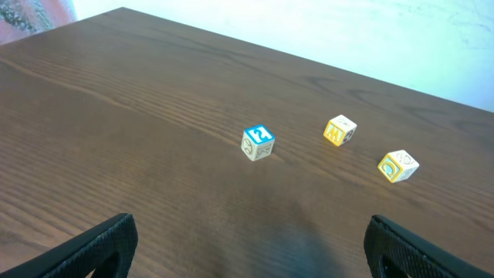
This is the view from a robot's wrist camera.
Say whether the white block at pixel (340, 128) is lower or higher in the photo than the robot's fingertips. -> higher
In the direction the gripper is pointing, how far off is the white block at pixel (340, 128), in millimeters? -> 252 mm
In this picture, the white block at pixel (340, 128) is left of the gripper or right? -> right
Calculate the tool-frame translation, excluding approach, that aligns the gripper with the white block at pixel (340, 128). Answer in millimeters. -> 128 mm to the right / 69 mm down
